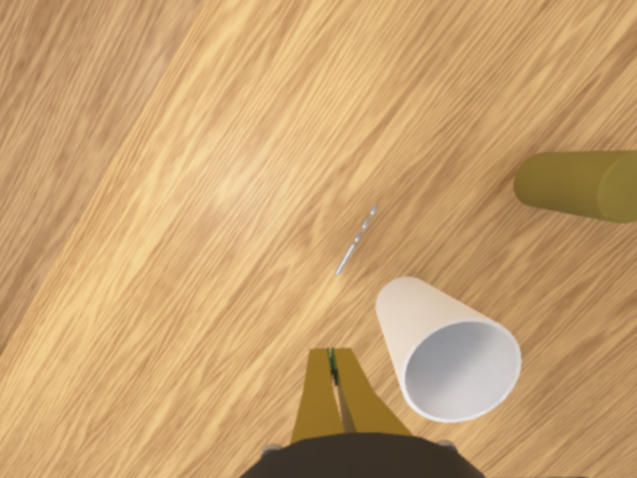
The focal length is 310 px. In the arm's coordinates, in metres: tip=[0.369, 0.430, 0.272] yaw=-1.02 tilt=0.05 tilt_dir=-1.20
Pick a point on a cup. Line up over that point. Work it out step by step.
Cup: pixel (451, 356)
Spot straight below the gripper: (304, 242)
Error right in the picture ≈ 0.125 m
Error up in the picture ≈ -0.096 m
Picture right, in the arm's axes = (cos(yaw), sin(yaw)) = (cos(-1.02), sin(-1.02)) = (0.523, -0.852)
Picture up, in the arm's axes = (-sin(yaw), cos(yaw)) = (0.852, 0.523)
Move = error right × picture right + error up × picture up = 0.125 × (0.523, -0.852) + (-0.096) × (0.852, 0.523) = (-0.016, -0.157) m
Target = tip + move = (0.369, 0.430) + (-0.016, -0.157) = (0.353, 0.273) m
Distance to move = √((-0.016)² + (-0.157)²) = 0.158 m
Lined up before the move (within 0.02 m)? 0.158 ≥ 0.02, so no
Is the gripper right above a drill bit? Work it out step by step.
Drill bit: pixel (356, 240)
Spot straight below the gripper: (304, 242)
Error right in the picture ≈ 0.049 m
Error up in the picture ≈ 0.002 m
Picture right, in the arm's axes = (cos(yaw), sin(yaw)) = (cos(-1.02), sin(-1.02)) = (0.523, -0.852)
Picture up, in the arm's axes = (-sin(yaw), cos(yaw)) = (0.852, 0.523)
Move = error right × picture right + error up × picture up = 0.049 × (0.523, -0.852) + 0.002 × (0.852, 0.523) = (0.027, -0.041) m
Target = tip + move = (0.369, 0.430) + (0.027, -0.041) = (0.396, 0.389) m
Distance to move = √(0.027² + (-0.041)²) = 0.049 m
Lined up (within 0.02 m)? 0.049 ≥ 0.02, so no
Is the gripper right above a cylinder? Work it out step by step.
Cylinder: pixel (594, 183)
Spot straight below the gripper: (304, 242)
Error right in the picture ≈ 0.200 m
Error up in the picture ≈ 0.056 m
Picture right, in the arm's axes = (cos(yaw), sin(yaw)) = (cos(-1.02), sin(-1.02)) = (0.523, -0.852)
Picture up, in the arm's axes = (-sin(yaw), cos(yaw)) = (0.852, 0.523)
Move = error right × picture right + error up × picture up = 0.200 × (0.523, -0.852) + 0.056 × (0.852, 0.523) = (0.152, -0.141) m
Target = tip + move = (0.369, 0.430) + (0.152, -0.141) = (0.521, 0.289) m
Distance to move = √(0.152² + (-0.141)²) = 0.207 m
Lined up (within 0.02 m)? 0.207 ≥ 0.02, so no
